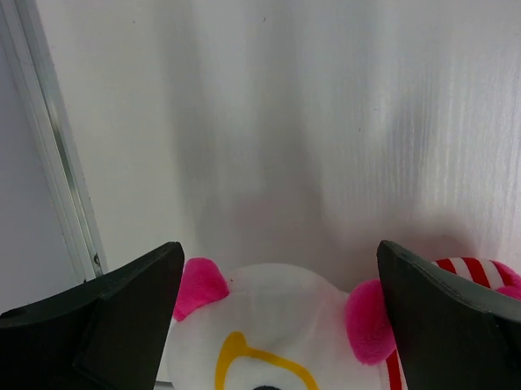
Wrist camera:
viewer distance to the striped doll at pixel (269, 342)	13.9 cm
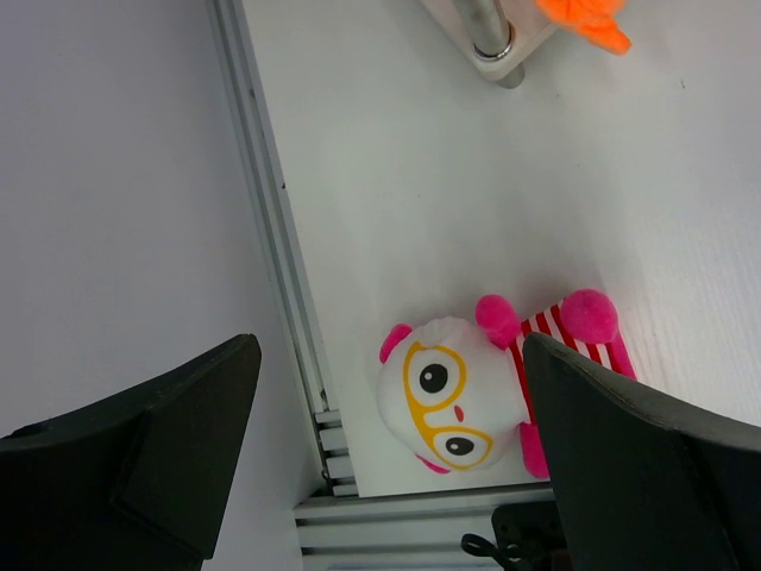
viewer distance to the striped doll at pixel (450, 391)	32.0 cm
